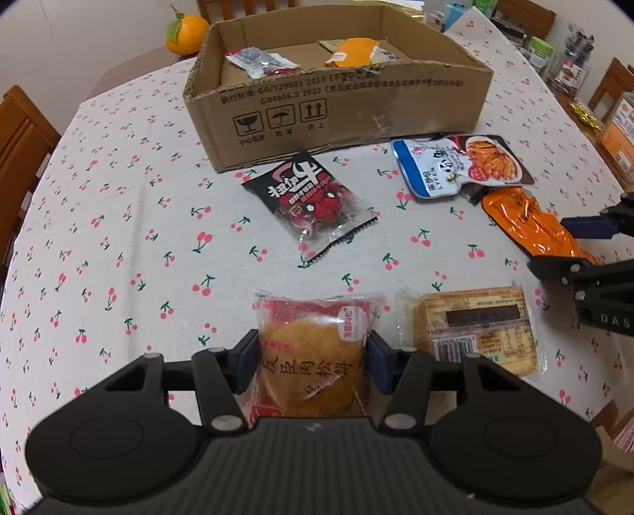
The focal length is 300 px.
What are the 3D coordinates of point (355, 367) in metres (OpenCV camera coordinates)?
(0.020, 0.049, 0.135)

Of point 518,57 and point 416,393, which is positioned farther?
point 518,57

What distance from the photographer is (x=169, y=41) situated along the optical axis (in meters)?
0.34

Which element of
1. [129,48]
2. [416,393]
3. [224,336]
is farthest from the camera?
[129,48]

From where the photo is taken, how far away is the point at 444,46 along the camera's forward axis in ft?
0.75

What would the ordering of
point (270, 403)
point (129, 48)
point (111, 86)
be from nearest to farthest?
point (270, 403) < point (111, 86) < point (129, 48)

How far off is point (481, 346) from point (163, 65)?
57.8 centimetres

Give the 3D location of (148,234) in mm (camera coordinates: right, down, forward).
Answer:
(-131, -25, 208)

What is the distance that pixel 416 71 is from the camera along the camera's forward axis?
175mm

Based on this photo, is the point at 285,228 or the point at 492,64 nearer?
the point at 285,228

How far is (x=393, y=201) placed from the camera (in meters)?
0.21

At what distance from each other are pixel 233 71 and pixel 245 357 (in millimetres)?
338

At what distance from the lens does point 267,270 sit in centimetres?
19.0

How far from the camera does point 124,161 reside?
255 millimetres

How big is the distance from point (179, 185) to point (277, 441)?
9.14 inches

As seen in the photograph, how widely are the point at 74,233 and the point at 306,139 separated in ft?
0.78

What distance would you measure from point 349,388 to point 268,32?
1.420 feet

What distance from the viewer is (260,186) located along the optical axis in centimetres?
20.6

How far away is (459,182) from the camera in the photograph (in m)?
0.20

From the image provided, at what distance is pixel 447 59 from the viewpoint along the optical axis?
23.3 cm

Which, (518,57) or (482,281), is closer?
(482,281)

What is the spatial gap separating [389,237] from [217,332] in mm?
129

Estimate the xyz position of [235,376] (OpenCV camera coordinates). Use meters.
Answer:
(-0.029, 0.041, 0.102)
